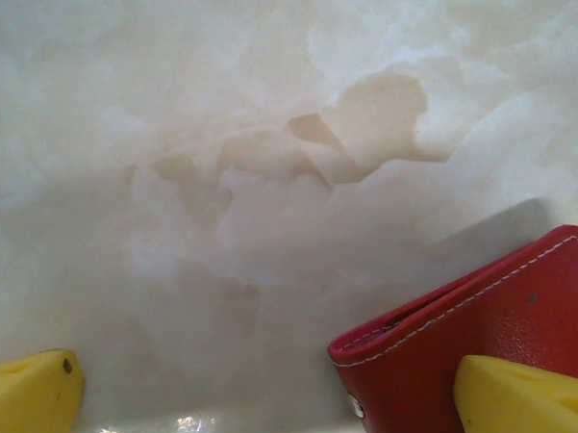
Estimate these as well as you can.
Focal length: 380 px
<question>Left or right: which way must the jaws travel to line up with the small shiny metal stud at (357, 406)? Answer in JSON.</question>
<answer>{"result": "right"}</answer>
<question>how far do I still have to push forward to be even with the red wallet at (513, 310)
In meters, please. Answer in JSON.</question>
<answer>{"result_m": 0.008}</answer>
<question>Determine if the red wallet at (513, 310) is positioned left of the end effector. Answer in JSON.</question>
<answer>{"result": false}</answer>
